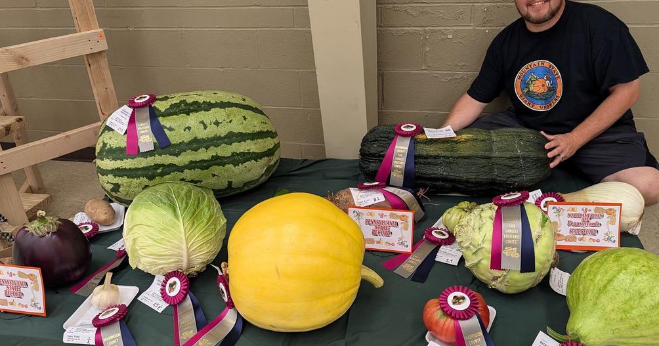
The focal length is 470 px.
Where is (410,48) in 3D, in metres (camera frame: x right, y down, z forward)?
(0.53, -0.81, 3.09)

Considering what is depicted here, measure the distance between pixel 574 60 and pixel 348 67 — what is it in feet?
3.95

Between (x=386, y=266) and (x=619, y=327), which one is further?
(x=386, y=266)

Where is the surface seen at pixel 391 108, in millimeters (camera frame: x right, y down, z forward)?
(439, -459, 3330)

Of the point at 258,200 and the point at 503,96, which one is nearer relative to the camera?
the point at 258,200

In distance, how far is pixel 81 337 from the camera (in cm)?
155

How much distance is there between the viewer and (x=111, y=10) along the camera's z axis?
3403 millimetres

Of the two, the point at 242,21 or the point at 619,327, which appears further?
the point at 242,21

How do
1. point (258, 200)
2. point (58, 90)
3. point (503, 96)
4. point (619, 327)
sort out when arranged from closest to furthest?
point (619, 327)
point (258, 200)
point (503, 96)
point (58, 90)

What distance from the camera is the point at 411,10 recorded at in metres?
2.97

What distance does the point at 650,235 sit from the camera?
2767 mm

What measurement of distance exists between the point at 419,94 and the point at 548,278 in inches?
72.3

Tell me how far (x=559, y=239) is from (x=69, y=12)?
3.60 m

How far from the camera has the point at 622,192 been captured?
198cm

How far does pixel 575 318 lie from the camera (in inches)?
52.7

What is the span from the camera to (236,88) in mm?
3502

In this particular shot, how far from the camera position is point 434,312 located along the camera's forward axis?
143cm

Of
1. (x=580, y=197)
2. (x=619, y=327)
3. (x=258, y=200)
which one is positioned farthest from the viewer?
(x=258, y=200)

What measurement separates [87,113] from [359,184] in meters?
2.82

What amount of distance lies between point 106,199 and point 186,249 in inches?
40.6

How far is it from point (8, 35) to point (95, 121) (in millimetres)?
881

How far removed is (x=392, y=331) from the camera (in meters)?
1.51

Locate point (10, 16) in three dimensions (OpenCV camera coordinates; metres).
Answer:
(-2.45, -1.20, 3.63)
